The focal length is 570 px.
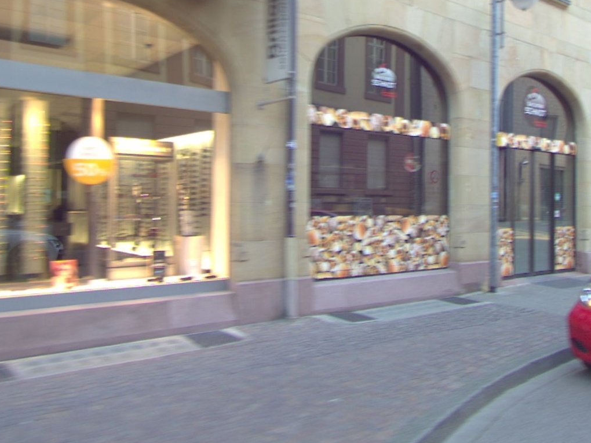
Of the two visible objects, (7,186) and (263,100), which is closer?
(263,100)

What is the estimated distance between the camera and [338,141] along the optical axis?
23.3 meters

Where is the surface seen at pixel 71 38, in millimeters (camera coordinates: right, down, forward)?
(-3066, -2403, 7579)

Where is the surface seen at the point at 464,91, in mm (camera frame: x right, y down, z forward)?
(2708, -2010, 9118)

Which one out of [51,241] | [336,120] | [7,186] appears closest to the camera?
[336,120]

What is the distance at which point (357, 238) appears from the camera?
805 cm

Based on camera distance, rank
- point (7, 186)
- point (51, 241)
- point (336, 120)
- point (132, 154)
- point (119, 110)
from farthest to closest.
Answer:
point (7, 186) > point (51, 241) > point (119, 110) > point (336, 120) > point (132, 154)

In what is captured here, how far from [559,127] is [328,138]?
12.1m

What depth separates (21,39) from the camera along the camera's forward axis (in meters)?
7.56

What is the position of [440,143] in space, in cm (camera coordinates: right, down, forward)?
(233, -121, 923)

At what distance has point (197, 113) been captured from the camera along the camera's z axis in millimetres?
7535

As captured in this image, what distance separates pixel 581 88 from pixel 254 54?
26.3ft

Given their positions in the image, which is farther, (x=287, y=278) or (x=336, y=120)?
(x=336, y=120)

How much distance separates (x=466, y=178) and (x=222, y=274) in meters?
4.55

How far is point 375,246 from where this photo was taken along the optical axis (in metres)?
8.26

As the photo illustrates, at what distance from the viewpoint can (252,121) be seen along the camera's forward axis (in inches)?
261

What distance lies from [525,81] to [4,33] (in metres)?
9.73

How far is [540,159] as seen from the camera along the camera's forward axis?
12099 mm

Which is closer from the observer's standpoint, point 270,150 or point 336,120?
point 270,150

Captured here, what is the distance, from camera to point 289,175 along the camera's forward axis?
6.95 m

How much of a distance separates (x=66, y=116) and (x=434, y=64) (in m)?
10.6

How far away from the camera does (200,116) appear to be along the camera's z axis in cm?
741

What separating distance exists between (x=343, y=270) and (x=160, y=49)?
4.03 m
